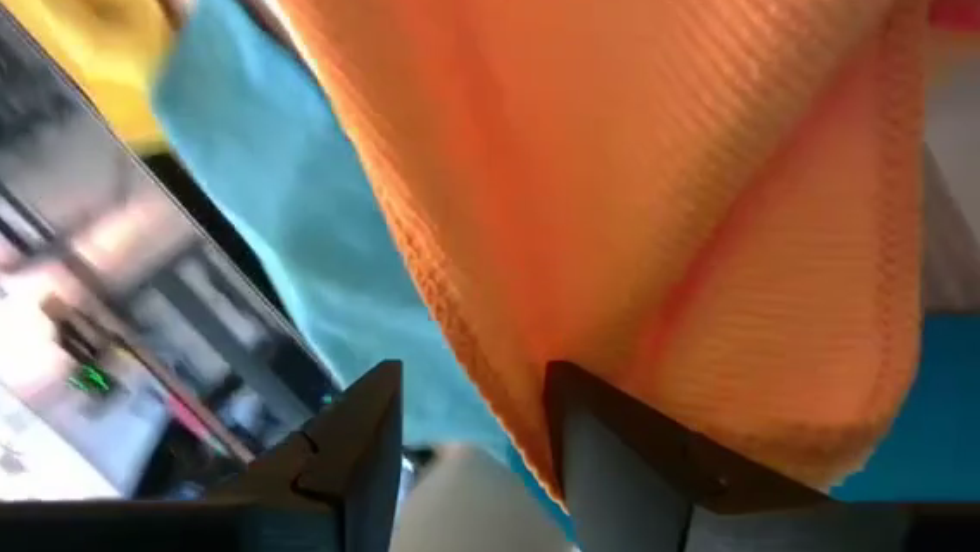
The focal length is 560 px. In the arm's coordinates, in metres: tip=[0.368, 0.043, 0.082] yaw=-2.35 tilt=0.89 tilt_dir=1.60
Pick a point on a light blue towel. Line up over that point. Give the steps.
Light blue towel: pixel (261, 145)
Going straight down, the gripper lands at: (492, 378)
Gap right in the picture ≈ -0.179 m
Gap up in the picture ≈ -0.076 m, ignoring height (the point only appears above the landing spot because of the viewpoint)
Picture right, in the arm's axes = (cos(yaw), sin(yaw)) = (cos(-2.35), sin(-2.35)) = (-0.703, -0.711)
Picture up, in the arm's axes = (-sin(yaw), cos(yaw)) = (0.711, -0.703)
Move = gap right · picture right + gap up · picture up = -0.179 · (-0.703, -0.711) + (-0.076) · (0.711, -0.703) = (0.072, 0.181) m
Target = tip + move = (0.368, 0.043) + (0.072, 0.181) = (0.440, 0.224) m
Distance to move = √(0.072² + 0.181²) = 0.195 m
Lined up before the move (within 0.02 m)? 0.195 ≥ 0.02, so no
